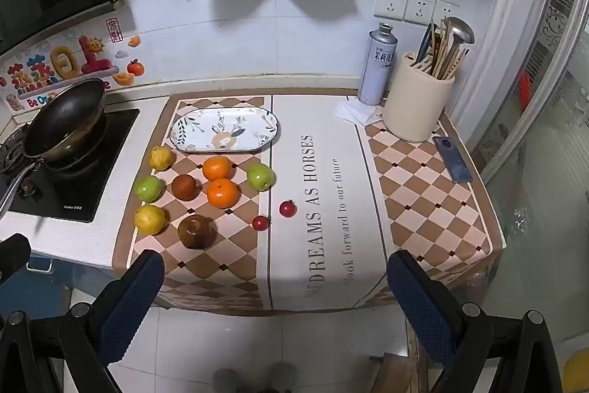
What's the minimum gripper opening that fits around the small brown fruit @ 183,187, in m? 0.060 metres
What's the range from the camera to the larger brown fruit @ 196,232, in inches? 18.3 inches
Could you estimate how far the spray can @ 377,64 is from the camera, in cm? 64.4 centimetres
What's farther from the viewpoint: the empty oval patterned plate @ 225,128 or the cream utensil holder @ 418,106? the empty oval patterned plate
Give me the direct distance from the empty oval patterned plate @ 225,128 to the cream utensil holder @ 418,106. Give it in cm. 49.5 centimetres
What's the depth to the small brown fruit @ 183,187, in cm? 54.2 centimetres
